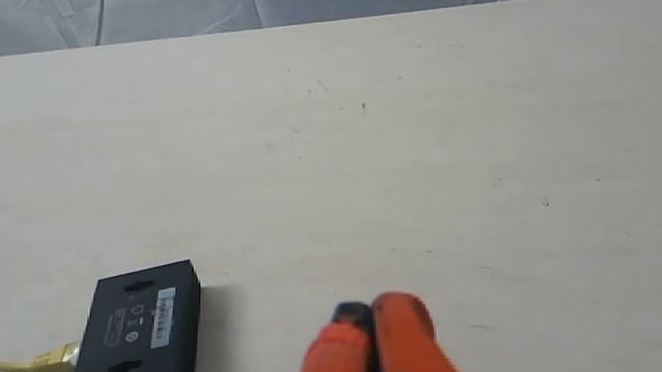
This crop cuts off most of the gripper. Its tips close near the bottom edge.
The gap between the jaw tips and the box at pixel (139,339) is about 24.7 cm.
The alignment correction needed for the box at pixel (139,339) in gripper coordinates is 11.6 cm left and 12.0 cm down.
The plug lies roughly 28.9 cm from the fingertips.
